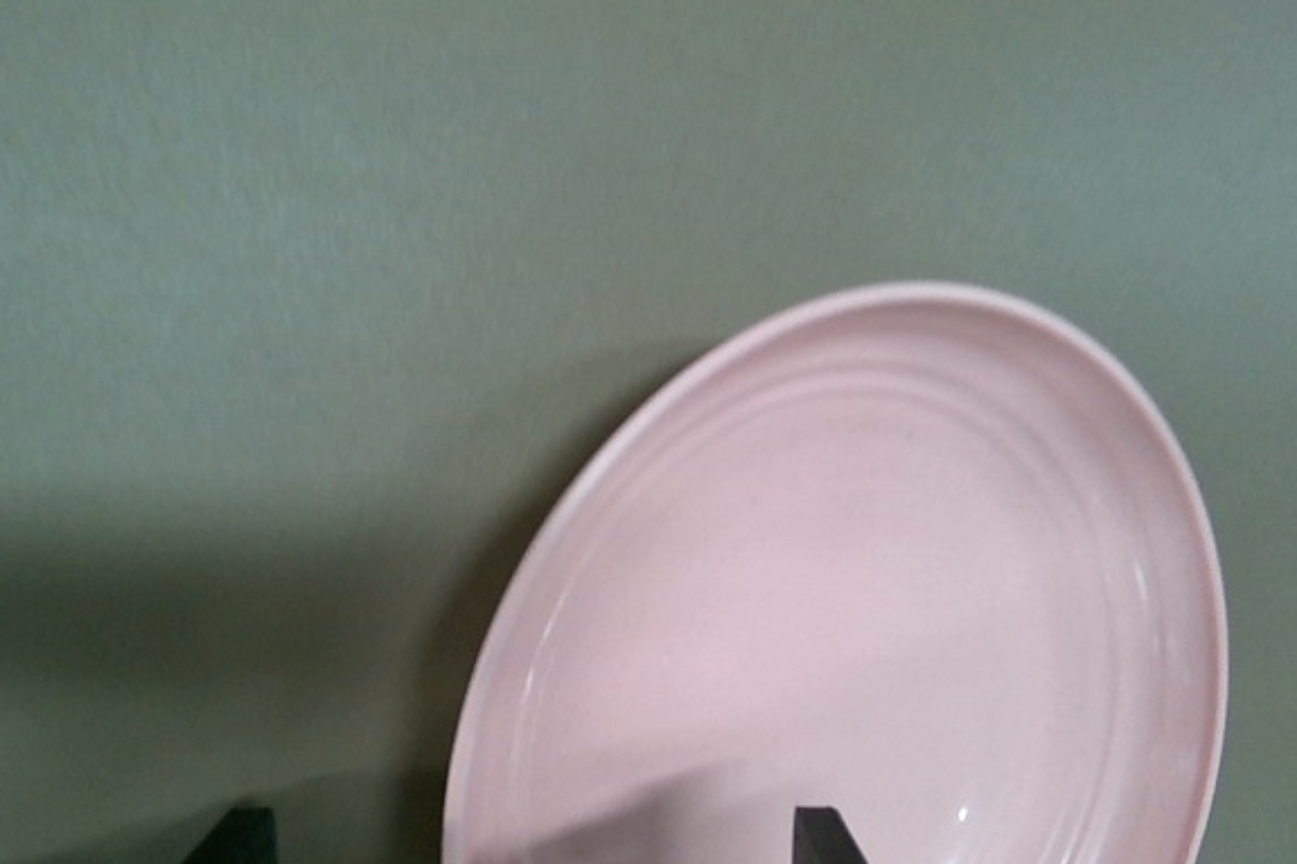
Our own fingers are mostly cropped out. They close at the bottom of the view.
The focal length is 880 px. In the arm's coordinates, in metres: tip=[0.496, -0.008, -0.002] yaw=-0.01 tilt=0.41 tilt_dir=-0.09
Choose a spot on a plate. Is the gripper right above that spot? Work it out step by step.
Plate: at (887, 571)
Going straight down, the gripper lands at: (535, 825)
Gap right in the picture ≈ 0.087 m
Gap up in the picture ≈ 0.039 m
Picture right, in the arm's axes = (cos(yaw), sin(yaw)) = (cos(-0.01), sin(-0.01)) = (1.000, -0.010)
Picture up, in the arm's axes = (-sin(yaw), cos(yaw)) = (0.010, 1.000)
Move = gap right × picture right + gap up × picture up = 0.087 × (1.000, -0.010) + 0.039 × (0.010, 1.000) = (0.087, 0.038) m
New position = tip + move = (0.496, -0.008) + (0.087, 0.038) = (0.583, 0.030) m
Length of the move = √(0.087² + 0.038²) = 0.095 m
Lined up (within 0.02 m)? 0.095 ≥ 0.02, so no
